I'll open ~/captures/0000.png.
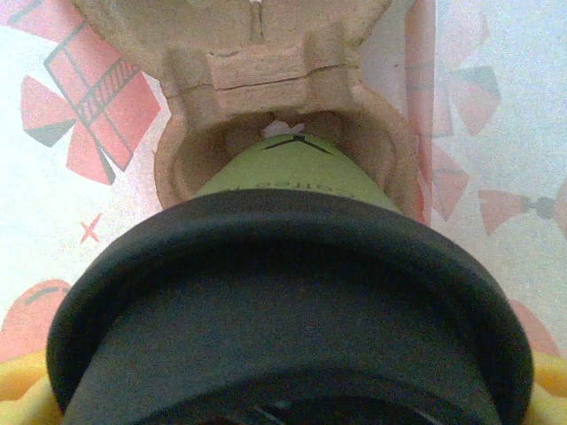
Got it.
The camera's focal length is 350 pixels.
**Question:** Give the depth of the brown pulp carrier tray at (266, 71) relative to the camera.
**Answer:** 0.130 m

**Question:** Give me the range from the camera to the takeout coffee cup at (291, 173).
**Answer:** 0.089 m

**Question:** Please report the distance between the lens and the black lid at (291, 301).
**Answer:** 0.052 m

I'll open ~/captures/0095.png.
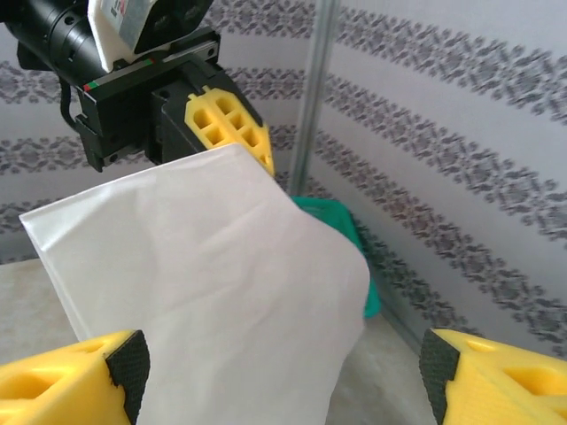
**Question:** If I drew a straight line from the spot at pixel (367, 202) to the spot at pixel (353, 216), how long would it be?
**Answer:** 0.061 m

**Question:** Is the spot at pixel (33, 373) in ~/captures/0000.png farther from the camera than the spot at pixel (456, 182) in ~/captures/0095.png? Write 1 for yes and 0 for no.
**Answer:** 0

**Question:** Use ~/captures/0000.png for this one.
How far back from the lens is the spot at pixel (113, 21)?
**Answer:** 0.123 m

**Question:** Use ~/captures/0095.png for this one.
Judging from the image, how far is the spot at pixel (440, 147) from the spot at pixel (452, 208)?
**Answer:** 0.104 m

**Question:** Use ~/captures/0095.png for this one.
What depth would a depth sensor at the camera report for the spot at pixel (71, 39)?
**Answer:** 0.202 m

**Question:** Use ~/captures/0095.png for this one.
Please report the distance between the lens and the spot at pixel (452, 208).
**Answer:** 0.579 m

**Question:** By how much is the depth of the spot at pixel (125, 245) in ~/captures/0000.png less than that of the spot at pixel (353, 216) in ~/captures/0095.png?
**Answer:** 0.755 m

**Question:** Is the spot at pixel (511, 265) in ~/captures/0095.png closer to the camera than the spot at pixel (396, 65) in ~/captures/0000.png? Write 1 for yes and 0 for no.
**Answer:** 0

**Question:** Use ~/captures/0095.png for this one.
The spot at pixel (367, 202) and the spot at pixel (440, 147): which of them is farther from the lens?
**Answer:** the spot at pixel (367, 202)

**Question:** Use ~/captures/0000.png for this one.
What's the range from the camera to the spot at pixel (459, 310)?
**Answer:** 0.066 m

